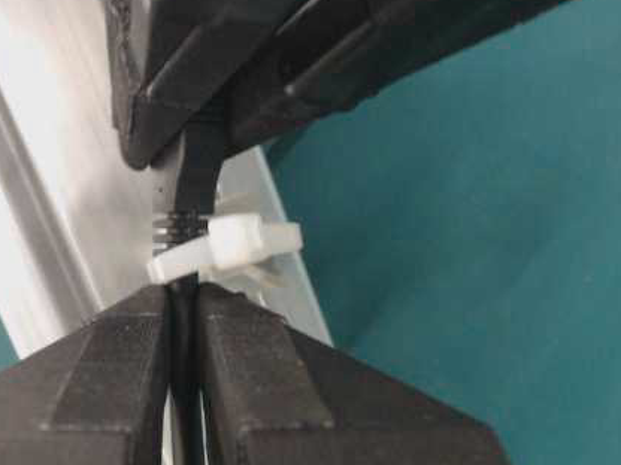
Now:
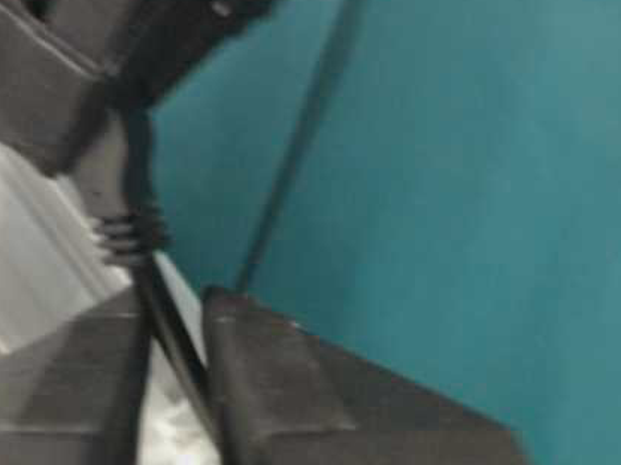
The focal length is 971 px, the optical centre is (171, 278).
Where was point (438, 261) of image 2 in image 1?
[542, 152]
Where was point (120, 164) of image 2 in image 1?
moved
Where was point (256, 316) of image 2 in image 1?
on the gripper
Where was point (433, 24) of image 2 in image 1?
out of view
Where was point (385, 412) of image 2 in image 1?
on the gripper
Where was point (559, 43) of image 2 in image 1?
out of view
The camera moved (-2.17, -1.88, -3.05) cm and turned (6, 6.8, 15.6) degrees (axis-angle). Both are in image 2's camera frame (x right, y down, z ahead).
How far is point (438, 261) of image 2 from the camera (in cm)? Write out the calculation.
Same point in image 1: (542, 152)
Lens distortion: small
With the camera's turn undone = (542, 152) rotated by (-6, -6.8, -15.6) degrees = (381, 181)
Parallax in y = 181 - 261 = -80 px
Pixels from centre = 181 - 278 = -97 px
Depth = (focal length * move down - pixels from centre * move ahead) / parallax = (971 * (-1.88) - (-97) * (-3.05)) / (-80) = (-1825.48 - 295.85) / (-80) = -2121.33 / (-80) = 26.5 cm
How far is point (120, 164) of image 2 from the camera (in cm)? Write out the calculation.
Same point in image 1: it moved, so can't triangulate
Estimated depth ~ 13.1 cm
